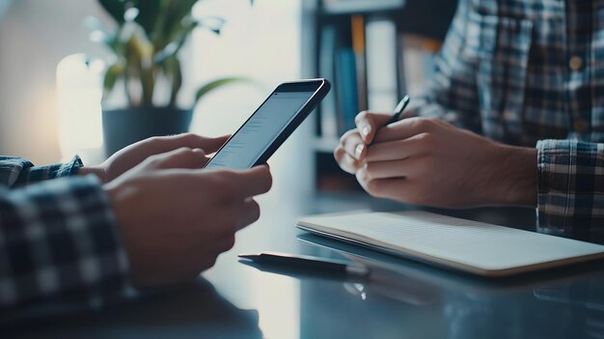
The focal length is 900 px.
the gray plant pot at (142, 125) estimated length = 13 cm
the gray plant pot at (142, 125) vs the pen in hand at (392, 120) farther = The gray plant pot
